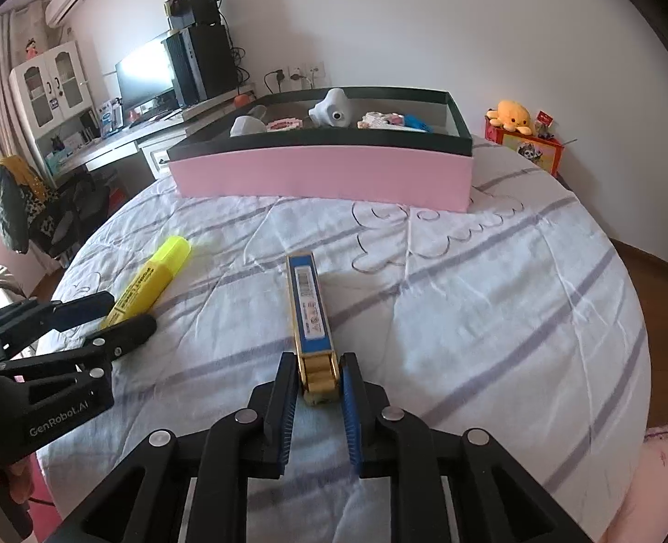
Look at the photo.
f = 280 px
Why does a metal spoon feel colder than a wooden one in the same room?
Metal conducts heat away from your hand faster than wood does.

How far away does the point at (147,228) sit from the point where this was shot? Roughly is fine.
9 inches

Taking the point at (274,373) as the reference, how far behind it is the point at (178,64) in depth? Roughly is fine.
27 inches

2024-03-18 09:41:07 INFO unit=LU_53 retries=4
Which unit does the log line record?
The log line records the unit as LU_53.

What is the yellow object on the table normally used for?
Highlighting text

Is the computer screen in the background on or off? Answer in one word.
On

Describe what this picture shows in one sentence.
A black gripper is around a narrow blue-and-gold object on a round table with a striped white cloth, with a yellow highlighter and a pink and dark green box on the table and a computer desk behind.

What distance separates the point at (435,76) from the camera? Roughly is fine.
37 inches

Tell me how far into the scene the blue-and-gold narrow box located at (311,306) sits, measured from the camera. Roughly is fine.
5 inches

